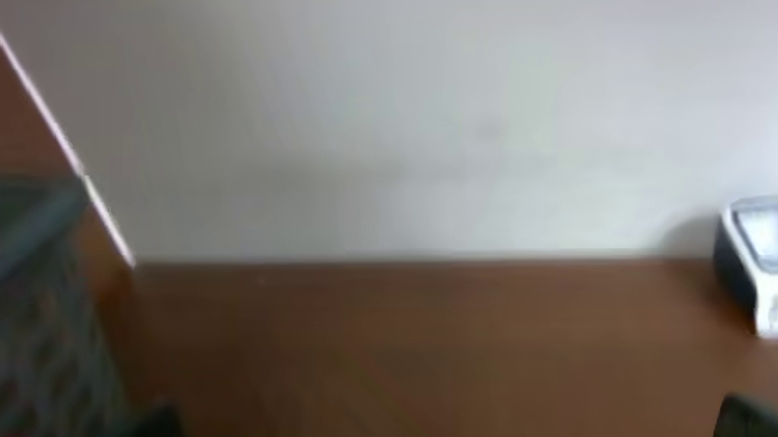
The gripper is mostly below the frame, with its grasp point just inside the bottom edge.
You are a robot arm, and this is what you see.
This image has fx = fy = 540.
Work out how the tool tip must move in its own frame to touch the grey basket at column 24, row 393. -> Left: 21.8 cm; down: 11.8 cm; forward: 13.6 cm.
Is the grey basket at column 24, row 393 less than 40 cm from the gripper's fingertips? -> Yes.
